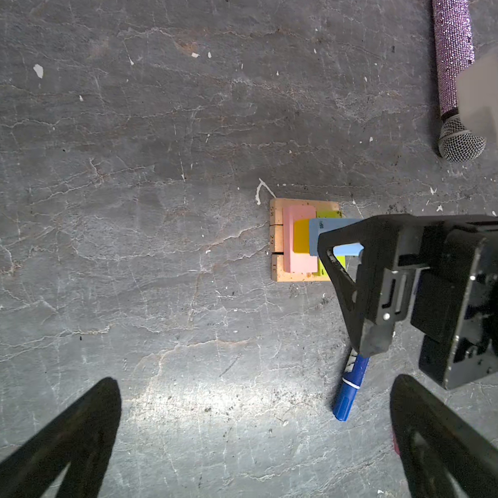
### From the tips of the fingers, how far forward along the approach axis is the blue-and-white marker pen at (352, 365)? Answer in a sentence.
The approach-axis offset between the TCP and the blue-and-white marker pen at (352, 365) is 14.3 cm.

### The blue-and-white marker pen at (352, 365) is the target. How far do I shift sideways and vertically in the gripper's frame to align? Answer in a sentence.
The in-plane displacement from the gripper axis to the blue-and-white marker pen at (352, 365) amounts to 10.4 cm to the right and 15.9 cm down.

